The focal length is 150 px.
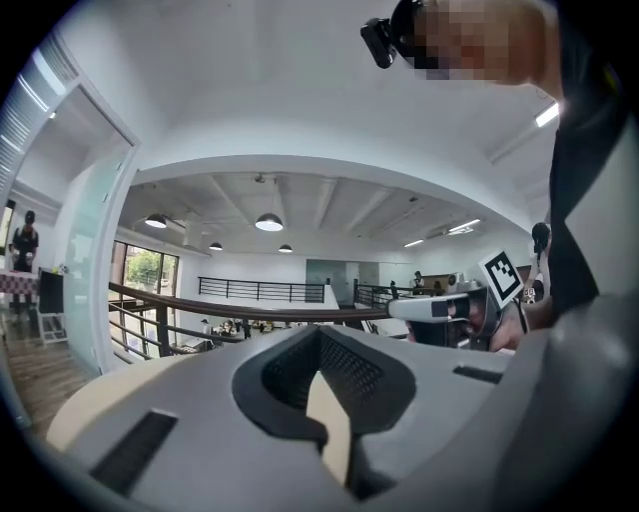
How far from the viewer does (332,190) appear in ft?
12.586

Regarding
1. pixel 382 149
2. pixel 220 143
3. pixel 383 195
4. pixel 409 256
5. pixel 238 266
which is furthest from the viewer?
pixel 409 256

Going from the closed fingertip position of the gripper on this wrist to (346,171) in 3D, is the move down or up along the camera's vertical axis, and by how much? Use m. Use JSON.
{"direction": "up", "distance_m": 0.781}

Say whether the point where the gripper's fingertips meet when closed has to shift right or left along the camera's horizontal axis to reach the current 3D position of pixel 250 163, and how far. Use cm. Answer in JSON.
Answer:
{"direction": "left", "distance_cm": 59.0}

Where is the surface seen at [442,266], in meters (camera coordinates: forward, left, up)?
(5.804, -5.735, -0.579)

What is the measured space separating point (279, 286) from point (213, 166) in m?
5.783

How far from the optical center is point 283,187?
151.47 inches

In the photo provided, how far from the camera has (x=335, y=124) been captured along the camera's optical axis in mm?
1181

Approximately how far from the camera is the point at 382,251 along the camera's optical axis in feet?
23.178

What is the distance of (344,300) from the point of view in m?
6.777

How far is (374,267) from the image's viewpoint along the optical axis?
712.9 centimetres

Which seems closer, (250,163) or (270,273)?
(250,163)

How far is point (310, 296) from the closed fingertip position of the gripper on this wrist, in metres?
6.669

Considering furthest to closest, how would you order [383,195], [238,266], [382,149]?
[238,266] > [383,195] > [382,149]

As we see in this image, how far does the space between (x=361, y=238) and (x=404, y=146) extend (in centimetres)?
588.3

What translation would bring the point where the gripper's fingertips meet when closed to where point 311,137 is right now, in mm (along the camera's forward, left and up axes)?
(1002, 74, 1061)

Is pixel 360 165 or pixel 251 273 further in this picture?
pixel 251 273

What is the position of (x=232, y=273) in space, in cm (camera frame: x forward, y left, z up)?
(608.0, 381.0, -86.0)

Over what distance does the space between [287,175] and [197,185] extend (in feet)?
7.609

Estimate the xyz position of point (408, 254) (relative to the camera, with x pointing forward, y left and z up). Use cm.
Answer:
(723.1, -473.8, -2.6)

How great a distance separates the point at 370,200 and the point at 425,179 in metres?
3.299

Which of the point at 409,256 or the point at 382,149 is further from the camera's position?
the point at 409,256

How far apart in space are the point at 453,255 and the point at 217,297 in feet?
35.159

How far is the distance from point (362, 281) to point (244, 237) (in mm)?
5807

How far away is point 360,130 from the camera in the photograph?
1.207 m

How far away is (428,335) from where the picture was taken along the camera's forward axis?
17.9 cm

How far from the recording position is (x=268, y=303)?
6.171 m
